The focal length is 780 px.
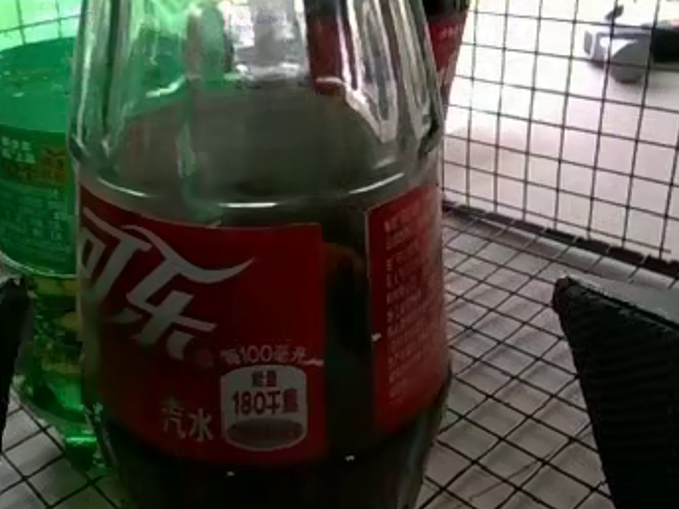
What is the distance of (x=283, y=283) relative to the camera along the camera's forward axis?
8.9 cm

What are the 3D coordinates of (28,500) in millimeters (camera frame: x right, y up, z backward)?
(-77, -61, -186)

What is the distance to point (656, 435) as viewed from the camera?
82mm

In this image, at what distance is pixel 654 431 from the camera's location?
0.083m

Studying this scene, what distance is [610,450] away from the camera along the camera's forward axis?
91 millimetres

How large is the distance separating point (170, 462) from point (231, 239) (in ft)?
0.105

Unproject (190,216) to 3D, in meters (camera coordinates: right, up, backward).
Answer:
(-0.017, 0.004, -0.087)

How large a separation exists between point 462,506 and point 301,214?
0.127m

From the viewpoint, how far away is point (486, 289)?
0.932ft

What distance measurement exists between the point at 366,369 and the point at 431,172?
0.085 ft

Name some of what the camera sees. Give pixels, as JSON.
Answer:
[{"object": "glass bottle", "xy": [263, 287]}]

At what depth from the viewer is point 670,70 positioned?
52.4cm

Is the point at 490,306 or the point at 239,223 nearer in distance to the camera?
the point at 239,223

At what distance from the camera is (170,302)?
9.0 centimetres

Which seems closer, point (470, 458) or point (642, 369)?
point (642, 369)

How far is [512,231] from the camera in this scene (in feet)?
1.067

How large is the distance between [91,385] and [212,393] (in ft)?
0.080
